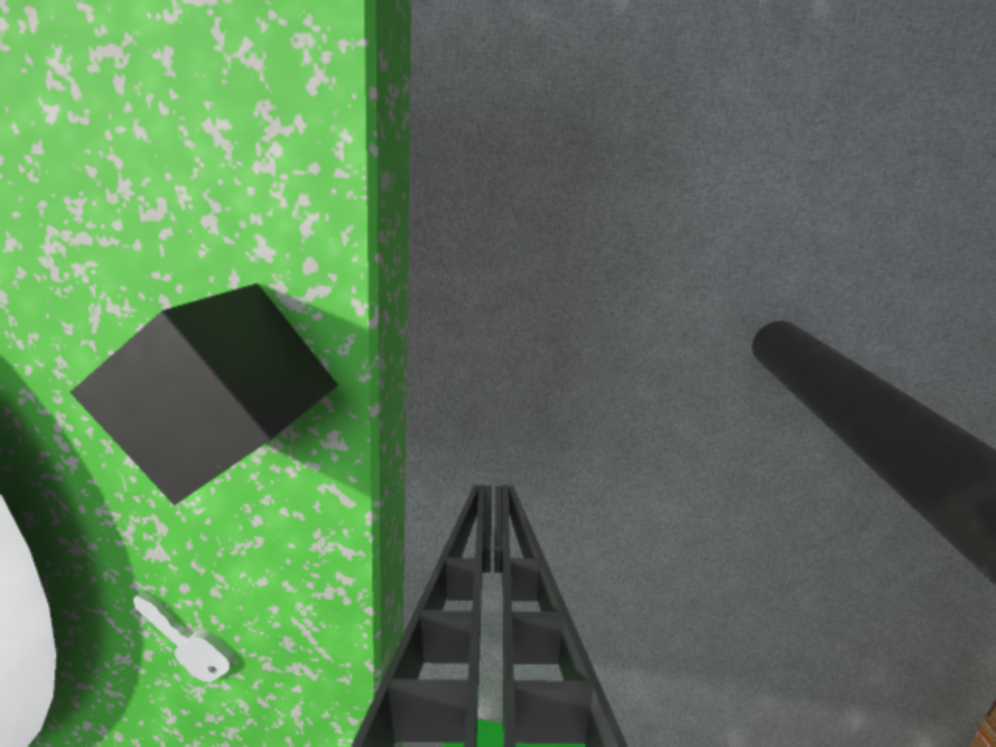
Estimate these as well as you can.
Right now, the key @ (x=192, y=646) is 13.3 cm from the gripper tips.
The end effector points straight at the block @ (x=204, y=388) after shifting 6.2 cm to the left and 4.5 cm up.
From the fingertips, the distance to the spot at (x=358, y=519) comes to 4.6 cm.
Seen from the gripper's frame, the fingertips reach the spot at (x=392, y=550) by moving 3.6 cm to the left, 4.0 cm down and 1.8 cm forward.
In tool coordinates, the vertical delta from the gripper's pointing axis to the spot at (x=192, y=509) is 1.9 cm down.
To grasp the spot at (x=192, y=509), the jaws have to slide left.
